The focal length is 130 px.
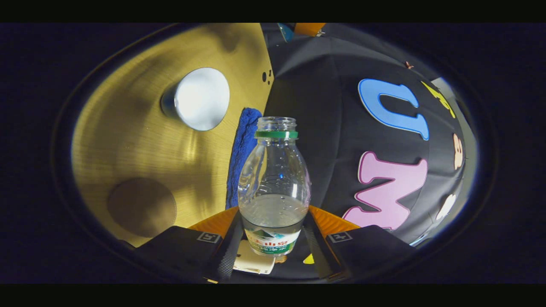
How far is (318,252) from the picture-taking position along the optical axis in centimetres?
6.7

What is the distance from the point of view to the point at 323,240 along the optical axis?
0.235 feet

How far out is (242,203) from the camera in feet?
0.355

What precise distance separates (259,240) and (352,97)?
1.897 ft

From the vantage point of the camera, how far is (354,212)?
0.361 m

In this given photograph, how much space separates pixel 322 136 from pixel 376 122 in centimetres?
25.2

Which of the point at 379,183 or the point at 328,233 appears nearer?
the point at 328,233

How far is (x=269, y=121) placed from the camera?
0.098 metres

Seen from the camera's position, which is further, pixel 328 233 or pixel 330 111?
pixel 330 111

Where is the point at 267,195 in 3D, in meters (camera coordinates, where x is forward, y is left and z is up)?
(0.099, 0.005, -0.029)

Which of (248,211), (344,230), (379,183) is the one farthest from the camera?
(379,183)

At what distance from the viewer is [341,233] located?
71mm

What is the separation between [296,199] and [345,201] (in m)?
0.385

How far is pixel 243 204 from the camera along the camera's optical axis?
10.7 cm

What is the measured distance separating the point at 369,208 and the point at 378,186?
0.326 ft

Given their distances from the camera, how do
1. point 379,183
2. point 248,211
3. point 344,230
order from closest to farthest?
point 344,230 → point 248,211 → point 379,183

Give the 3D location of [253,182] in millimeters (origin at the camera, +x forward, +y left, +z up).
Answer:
(101, 16, -17)

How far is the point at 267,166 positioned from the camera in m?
0.099

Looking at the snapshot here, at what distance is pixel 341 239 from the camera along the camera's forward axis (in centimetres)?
6.3

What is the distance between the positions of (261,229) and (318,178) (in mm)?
366

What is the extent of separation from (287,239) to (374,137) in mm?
487

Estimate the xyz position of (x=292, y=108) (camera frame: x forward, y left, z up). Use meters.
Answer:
(0.487, -0.081, 0.262)
